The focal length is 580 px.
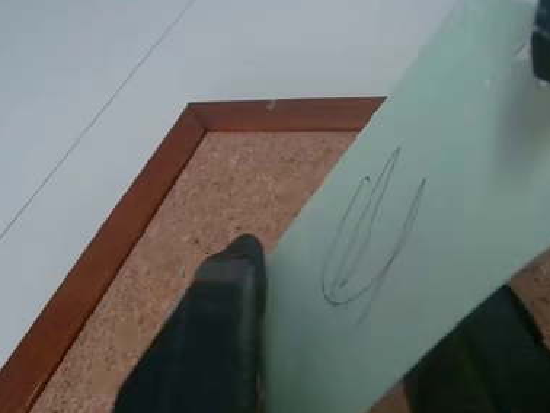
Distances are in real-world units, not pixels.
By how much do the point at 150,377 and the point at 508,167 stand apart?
4.8cm

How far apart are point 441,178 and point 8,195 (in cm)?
26.4

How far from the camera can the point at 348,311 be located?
0.084 meters

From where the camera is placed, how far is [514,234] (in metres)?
0.061

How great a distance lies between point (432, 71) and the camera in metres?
0.085

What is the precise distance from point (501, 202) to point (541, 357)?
0.022m

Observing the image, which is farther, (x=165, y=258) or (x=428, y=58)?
(x=165, y=258)

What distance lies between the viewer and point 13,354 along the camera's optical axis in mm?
177

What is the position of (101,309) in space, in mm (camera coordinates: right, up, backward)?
(-55, -33, -182)

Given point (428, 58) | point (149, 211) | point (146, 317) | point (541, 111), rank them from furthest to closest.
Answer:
point (149, 211), point (146, 317), point (428, 58), point (541, 111)

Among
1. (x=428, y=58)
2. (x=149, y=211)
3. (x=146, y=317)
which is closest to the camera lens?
(x=428, y=58)

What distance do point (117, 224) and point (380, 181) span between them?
0.452 feet

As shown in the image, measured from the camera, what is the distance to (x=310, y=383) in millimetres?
88

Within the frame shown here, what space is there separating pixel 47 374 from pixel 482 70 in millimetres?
148

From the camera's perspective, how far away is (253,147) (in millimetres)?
220

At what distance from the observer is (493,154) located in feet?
0.215

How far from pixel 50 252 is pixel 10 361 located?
0.245 ft

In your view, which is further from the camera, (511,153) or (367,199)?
(367,199)

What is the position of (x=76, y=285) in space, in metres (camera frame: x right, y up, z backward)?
(-0.066, -0.027, -0.191)

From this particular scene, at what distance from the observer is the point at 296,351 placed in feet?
0.305

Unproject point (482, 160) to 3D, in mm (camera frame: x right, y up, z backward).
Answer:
(24, 5, -67)

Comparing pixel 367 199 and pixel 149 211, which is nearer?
pixel 367 199

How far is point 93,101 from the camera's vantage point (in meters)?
0.331
